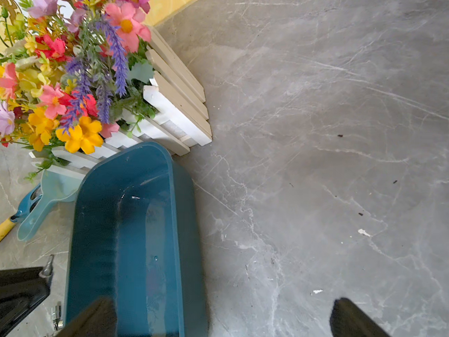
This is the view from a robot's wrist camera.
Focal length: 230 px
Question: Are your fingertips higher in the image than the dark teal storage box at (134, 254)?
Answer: nope

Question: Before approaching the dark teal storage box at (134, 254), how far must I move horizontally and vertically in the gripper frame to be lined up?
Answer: left 12.2 cm and down 15.2 cm

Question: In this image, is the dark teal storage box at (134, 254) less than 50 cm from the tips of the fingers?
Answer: yep

